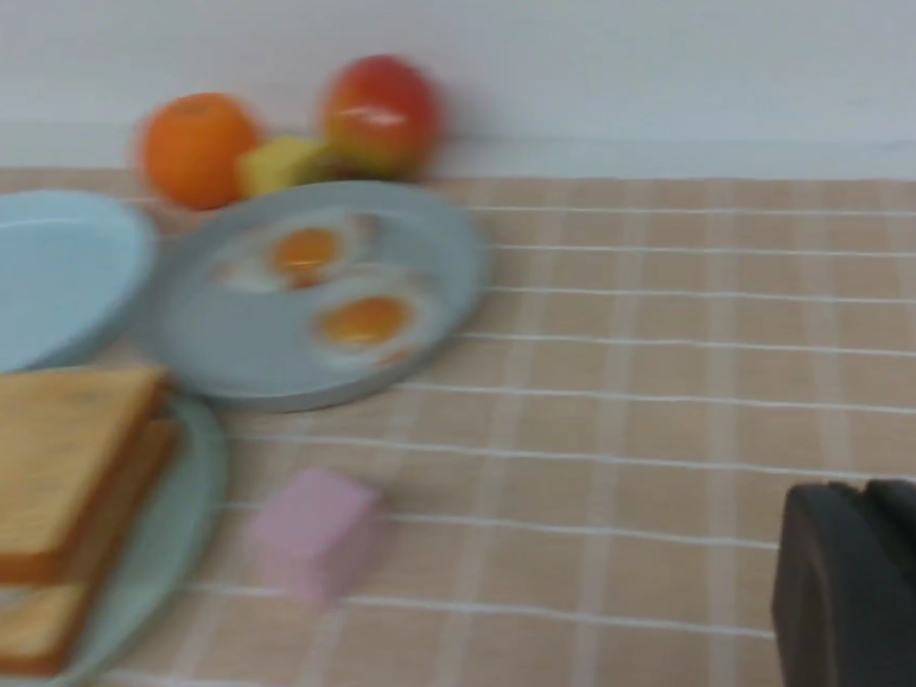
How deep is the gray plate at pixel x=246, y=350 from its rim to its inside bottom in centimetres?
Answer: 1.5
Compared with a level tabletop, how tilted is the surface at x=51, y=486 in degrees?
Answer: 5
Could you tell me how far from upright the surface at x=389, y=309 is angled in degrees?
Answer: 87
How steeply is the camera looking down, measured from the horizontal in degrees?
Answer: 41
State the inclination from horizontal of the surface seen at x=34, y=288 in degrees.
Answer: 1
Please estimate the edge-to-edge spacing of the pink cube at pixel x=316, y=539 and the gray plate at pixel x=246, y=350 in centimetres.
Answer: 6.8
